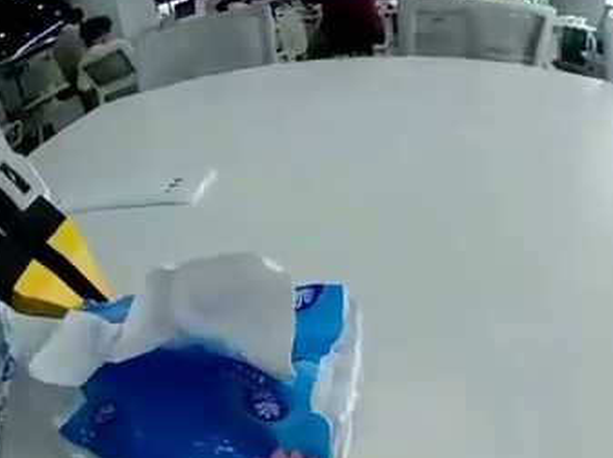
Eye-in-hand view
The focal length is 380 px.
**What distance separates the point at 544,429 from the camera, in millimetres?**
131

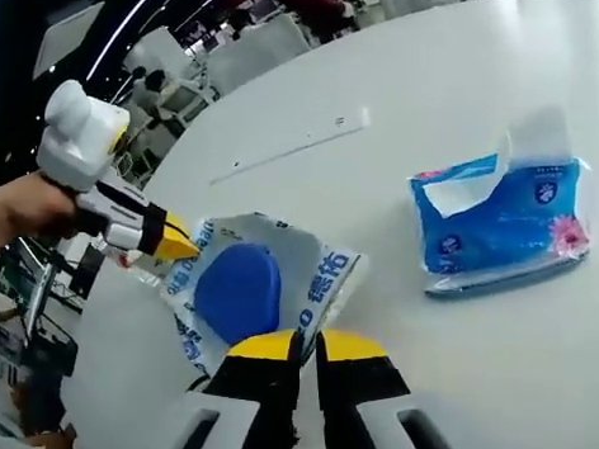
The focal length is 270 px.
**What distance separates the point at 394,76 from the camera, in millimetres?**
393

